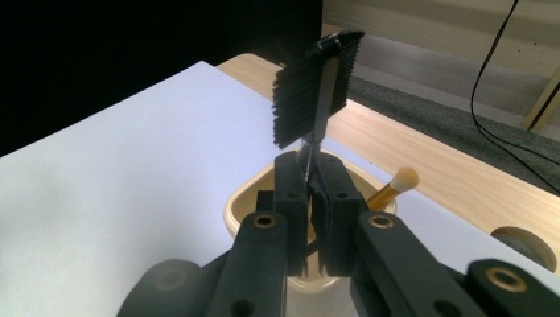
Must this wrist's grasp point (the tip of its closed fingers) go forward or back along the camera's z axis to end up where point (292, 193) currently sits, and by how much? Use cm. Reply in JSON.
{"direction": "back", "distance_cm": 3.1}

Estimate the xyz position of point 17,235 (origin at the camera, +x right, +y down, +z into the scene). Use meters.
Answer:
(-0.291, 0.087, 0.317)

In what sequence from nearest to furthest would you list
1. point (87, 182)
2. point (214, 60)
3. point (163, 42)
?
point (87, 182)
point (163, 42)
point (214, 60)

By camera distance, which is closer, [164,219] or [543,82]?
[164,219]

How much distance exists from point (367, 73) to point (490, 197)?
1.479 meters

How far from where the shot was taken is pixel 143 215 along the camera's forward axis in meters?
0.314

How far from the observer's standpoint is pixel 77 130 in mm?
445

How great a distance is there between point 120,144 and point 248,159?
0.197 m

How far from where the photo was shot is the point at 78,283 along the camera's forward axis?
0.882 ft

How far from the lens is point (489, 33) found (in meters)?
1.067

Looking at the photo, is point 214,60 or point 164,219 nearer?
point 164,219

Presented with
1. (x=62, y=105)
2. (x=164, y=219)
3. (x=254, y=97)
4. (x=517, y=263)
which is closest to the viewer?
(x=517, y=263)

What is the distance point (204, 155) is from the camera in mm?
369

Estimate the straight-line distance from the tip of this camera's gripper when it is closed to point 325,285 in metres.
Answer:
0.060

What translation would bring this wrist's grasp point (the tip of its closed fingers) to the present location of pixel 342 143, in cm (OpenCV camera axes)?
(7.5, -2.6, 26.6)

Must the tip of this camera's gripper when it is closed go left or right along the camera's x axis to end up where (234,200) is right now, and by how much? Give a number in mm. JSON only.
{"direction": "left", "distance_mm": 36}

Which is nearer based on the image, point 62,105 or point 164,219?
point 164,219

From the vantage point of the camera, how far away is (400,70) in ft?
5.132

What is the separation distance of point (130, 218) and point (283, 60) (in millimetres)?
1056

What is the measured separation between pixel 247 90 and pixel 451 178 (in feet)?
1.013

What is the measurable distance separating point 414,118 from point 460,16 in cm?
44.3

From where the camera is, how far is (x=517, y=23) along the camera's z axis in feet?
3.271

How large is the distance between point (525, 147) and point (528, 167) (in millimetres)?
115

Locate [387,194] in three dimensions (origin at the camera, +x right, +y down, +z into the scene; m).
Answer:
(0.059, 0.020, 0.157)

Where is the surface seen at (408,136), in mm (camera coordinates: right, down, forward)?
(168, -27, 372)

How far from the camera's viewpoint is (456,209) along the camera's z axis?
0.964ft

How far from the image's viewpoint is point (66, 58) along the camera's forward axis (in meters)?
0.744
